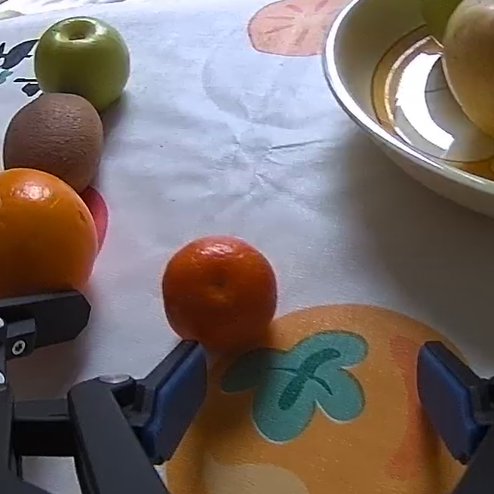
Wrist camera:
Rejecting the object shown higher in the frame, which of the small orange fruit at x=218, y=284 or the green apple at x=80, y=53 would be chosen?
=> the small orange fruit
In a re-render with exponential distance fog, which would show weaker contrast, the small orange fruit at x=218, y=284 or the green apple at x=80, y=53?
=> the green apple
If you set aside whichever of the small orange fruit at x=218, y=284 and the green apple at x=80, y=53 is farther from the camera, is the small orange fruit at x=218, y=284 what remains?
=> yes
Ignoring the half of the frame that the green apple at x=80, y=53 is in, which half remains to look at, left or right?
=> right
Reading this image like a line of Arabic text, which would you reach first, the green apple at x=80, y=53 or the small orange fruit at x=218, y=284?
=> the small orange fruit
